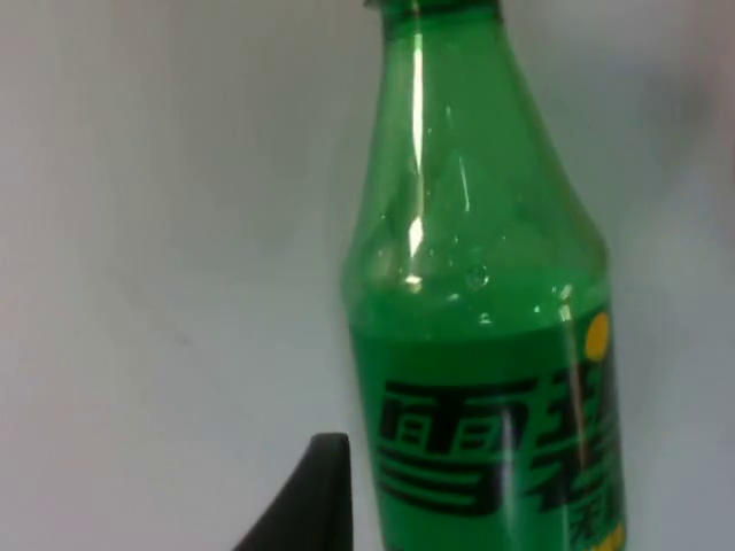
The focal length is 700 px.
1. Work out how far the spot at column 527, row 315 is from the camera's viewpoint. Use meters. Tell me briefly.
It's 0.143 m away.
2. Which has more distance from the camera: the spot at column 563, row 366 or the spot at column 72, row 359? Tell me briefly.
The farther one is the spot at column 72, row 359.
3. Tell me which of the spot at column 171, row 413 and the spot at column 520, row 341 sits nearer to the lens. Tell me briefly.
The nearer one is the spot at column 520, row 341.
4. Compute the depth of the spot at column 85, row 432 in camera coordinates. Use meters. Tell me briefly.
0.194 m or so.
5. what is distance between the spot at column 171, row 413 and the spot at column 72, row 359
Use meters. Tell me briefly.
They're about 0.030 m apart.
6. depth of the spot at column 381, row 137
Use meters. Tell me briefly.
The camera is 0.174 m from the spot at column 381, row 137.
